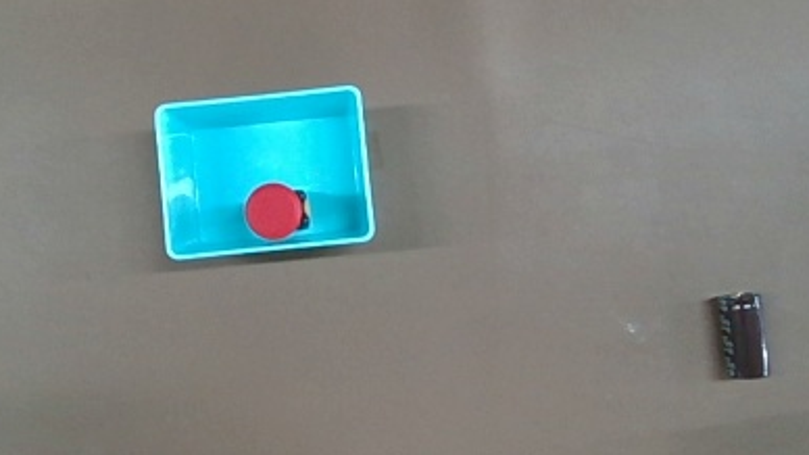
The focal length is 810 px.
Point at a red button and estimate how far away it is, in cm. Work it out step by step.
Pixel: (276, 207)
Opposite edges: (244, 211), (305, 211)
Span in pixels = 305 - 244 = 61 px
Real span: about 4.0 cm
Distance = focal length * real span / span in pixels = 810 * 4.0 / 61 = 53.1 cm
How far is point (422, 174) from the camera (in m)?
0.626
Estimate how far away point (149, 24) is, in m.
0.633
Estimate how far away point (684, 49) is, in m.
0.626
